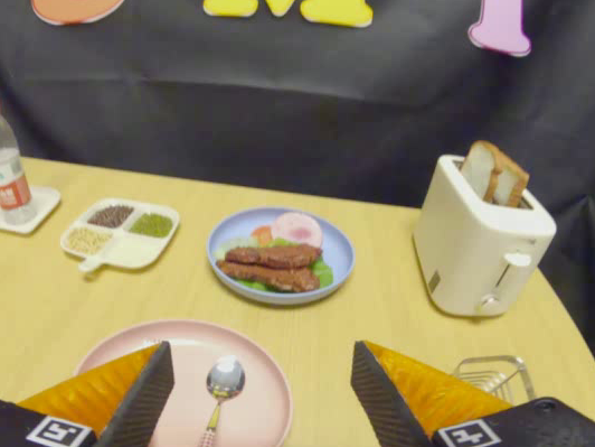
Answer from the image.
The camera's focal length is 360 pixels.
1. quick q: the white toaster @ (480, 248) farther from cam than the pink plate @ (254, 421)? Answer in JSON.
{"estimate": true}
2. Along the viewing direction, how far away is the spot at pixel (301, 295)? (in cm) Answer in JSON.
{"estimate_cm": 41.5}
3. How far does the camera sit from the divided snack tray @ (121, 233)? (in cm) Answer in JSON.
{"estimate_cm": 48.6}
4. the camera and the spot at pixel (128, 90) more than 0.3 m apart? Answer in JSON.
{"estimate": true}
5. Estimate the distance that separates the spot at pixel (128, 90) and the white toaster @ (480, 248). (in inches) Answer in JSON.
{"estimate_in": 29.4}
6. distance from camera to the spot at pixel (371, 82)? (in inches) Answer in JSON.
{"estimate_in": 26.6}
